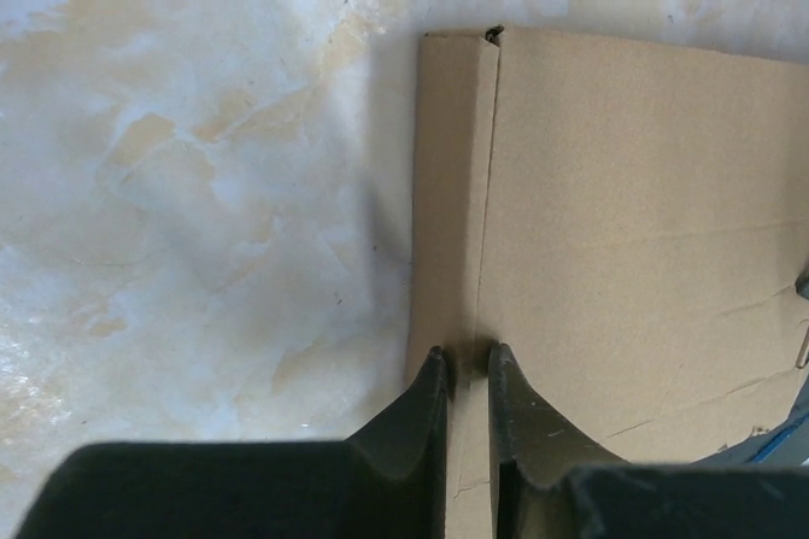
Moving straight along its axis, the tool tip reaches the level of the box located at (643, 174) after 4.7 cm.
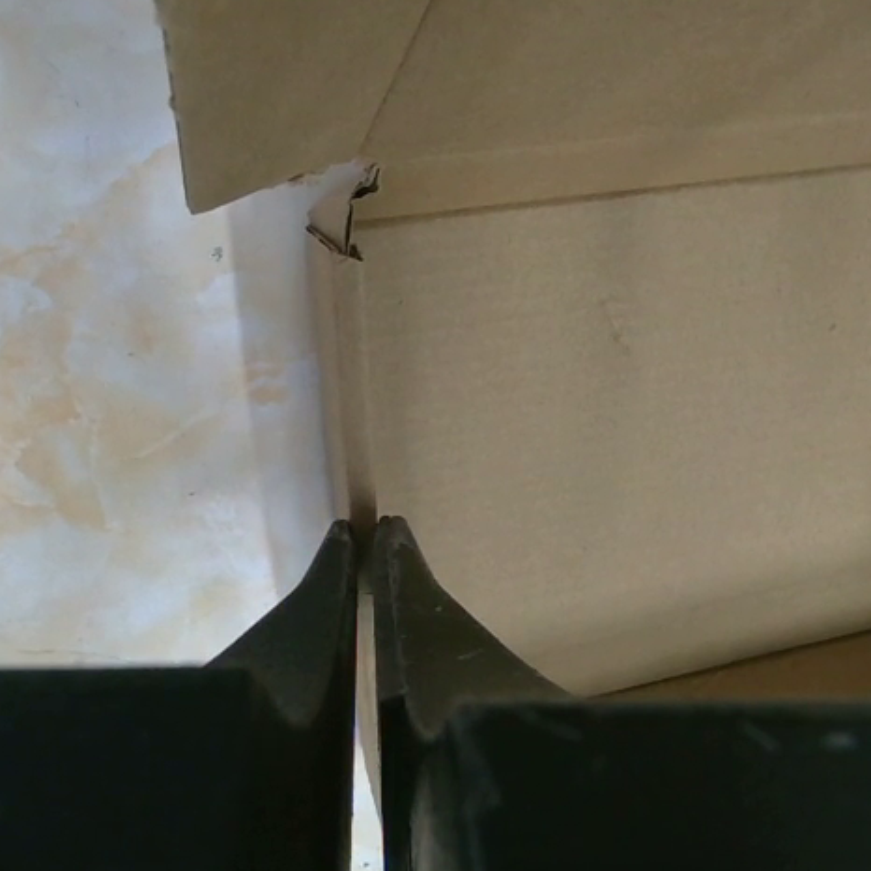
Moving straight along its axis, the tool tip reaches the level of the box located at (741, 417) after 4.4 cm.
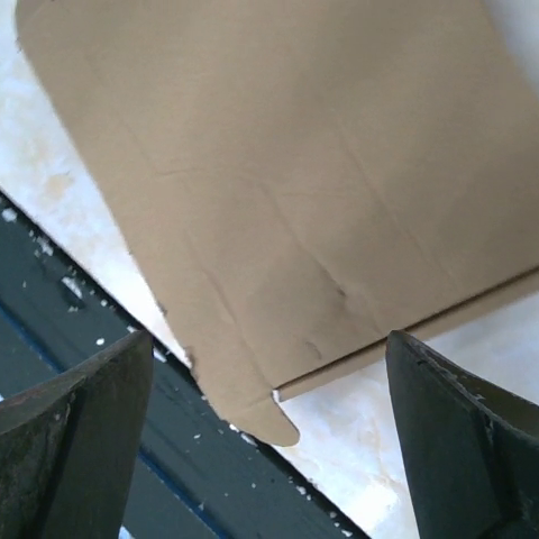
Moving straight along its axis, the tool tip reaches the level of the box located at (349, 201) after 5.0 cm.
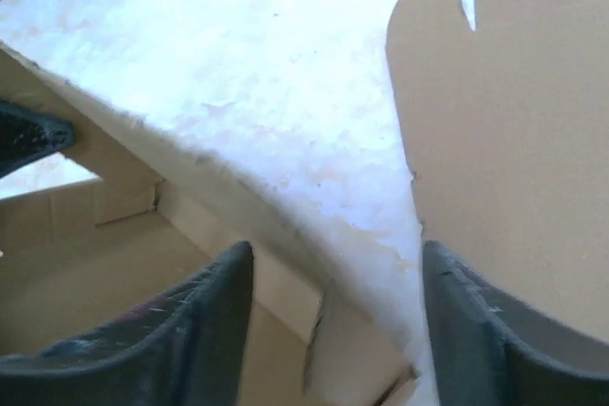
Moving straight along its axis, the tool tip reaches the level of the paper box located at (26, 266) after 4.6 cm.
